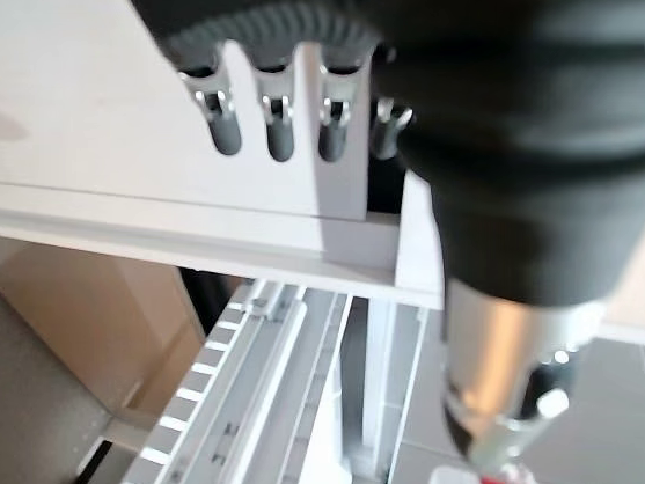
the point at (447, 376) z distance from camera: 10 cm
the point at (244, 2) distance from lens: 7 cm
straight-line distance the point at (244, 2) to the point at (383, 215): 28 cm
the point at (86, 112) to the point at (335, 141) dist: 28 cm
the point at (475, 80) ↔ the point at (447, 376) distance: 7 cm
